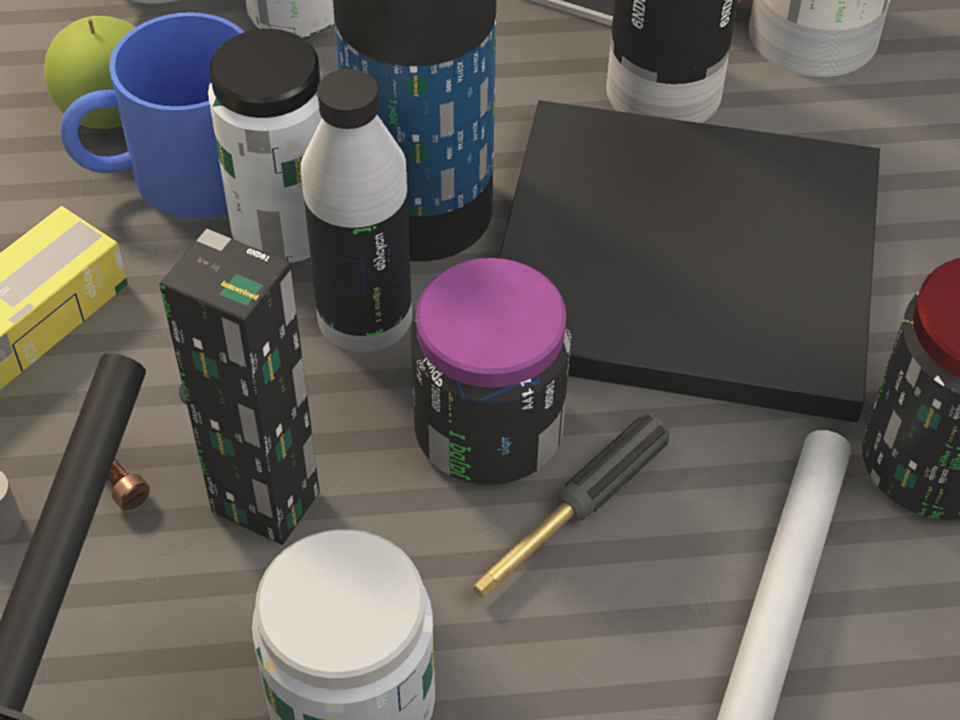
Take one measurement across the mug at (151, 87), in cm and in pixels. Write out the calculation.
Actual size: about 10.7 cm
Edge pixels: (142, 195), (157, 18)
Size in pixels = sqrt((157 - 142)^2 + (195 - 18)^2) = 178 px
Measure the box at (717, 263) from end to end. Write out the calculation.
Actual size: about 21.5 cm
Edge pixels: (505, 234), (871, 285)
Size in pixels = sqrt((871 - 505)^2 + (285 - 234)^2) = 370 px
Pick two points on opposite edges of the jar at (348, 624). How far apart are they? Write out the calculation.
Actual size: about 8.1 cm
Edge pixels: (252, 624), (432, 624)
Size in pixels = 432 - 252 = 180 px
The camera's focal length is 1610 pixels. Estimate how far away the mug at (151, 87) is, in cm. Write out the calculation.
Depth = focal length * actual size / size in pixels = 1610 * 10.7 / 178 = 96.8 cm
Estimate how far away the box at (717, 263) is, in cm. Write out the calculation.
Depth = focal length * actual size / size in pixels = 1610 * 21.5 / 370 = 93.6 cm
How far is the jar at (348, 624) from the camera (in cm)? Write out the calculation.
Depth = focal length * actual size / size in pixels = 1610 * 8.1 / 180 = 72.5 cm
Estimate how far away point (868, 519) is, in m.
0.860
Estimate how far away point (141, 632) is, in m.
0.816
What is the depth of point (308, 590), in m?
0.717
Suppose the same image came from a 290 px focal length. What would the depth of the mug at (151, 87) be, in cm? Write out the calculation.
Depth = focal length * actual size / size in pixels = 290 * 10.7 / 178 = 17.4 cm
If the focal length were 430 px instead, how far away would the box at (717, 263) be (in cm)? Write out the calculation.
Depth = focal length * actual size / size in pixels = 430 * 21.5 / 370 = 25.0 cm
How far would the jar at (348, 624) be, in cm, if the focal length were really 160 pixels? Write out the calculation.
Depth = focal length * actual size / size in pixels = 160 * 8.1 / 180 = 7.2 cm
